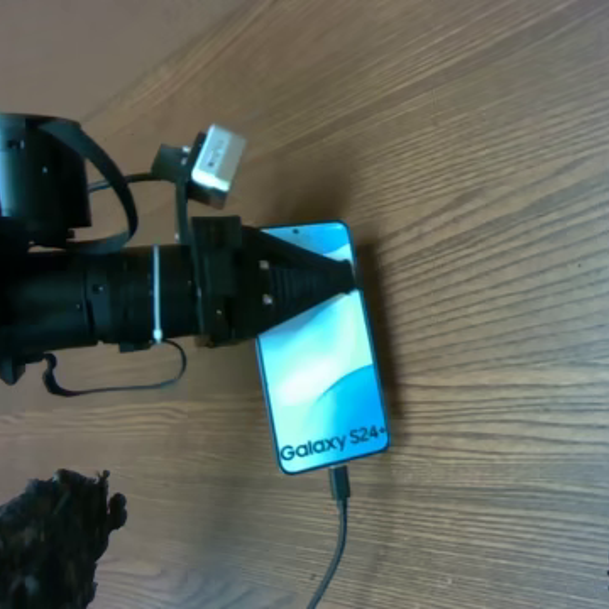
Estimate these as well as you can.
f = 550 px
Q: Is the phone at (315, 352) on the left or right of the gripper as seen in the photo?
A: left
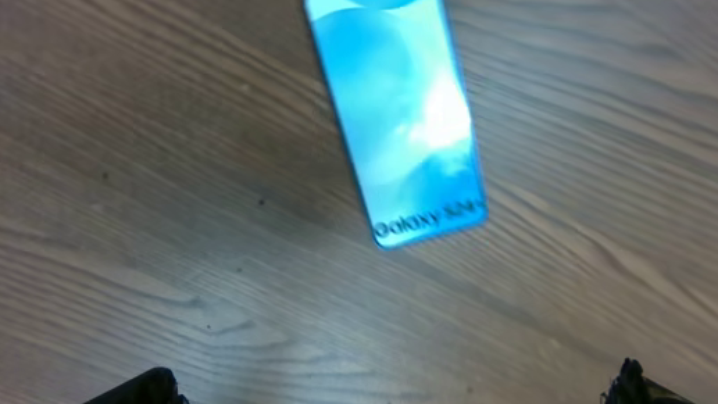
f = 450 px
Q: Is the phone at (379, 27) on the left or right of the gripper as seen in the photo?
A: left
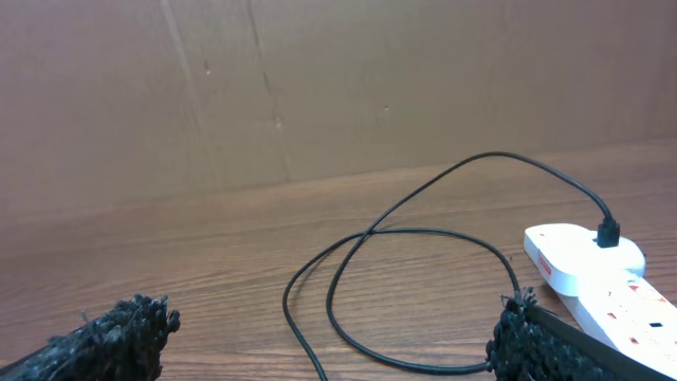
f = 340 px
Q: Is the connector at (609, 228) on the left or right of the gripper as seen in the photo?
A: right
